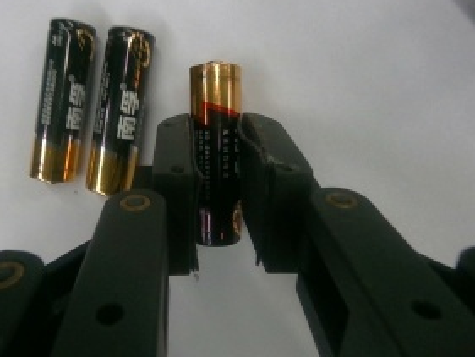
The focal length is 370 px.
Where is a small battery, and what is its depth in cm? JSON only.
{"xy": [131, 41], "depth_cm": 10.4}
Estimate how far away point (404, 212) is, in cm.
10.5
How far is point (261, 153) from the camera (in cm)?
7.9
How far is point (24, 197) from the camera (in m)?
0.13
